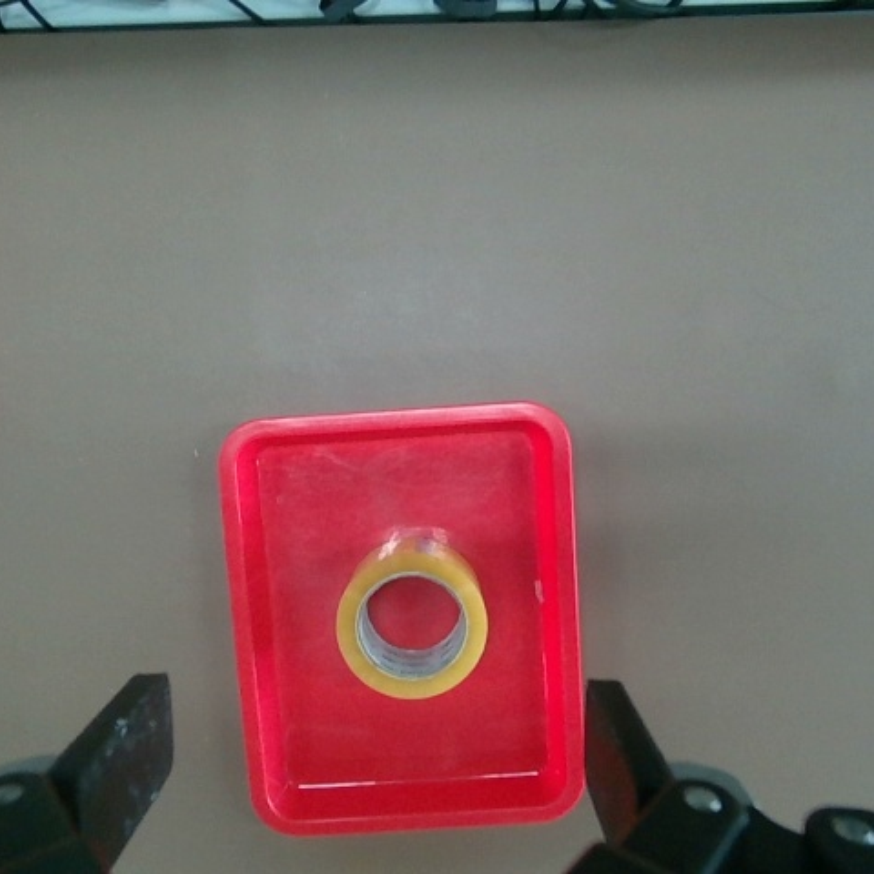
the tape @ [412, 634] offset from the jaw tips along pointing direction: 39.5 centimeters
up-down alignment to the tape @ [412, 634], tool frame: down 14.5 centimeters
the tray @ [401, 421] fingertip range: 38.0 centimeters
